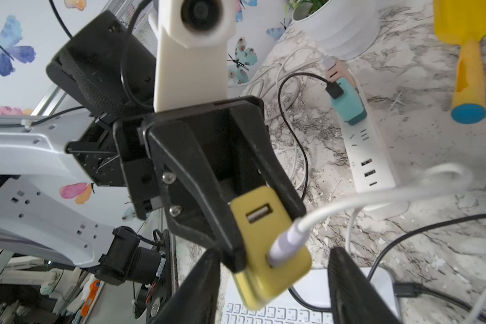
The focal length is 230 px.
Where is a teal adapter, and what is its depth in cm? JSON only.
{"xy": [348, 103], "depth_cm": 28.0}
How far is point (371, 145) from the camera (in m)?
0.268
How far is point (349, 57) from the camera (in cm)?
41.4
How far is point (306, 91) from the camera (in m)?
0.477
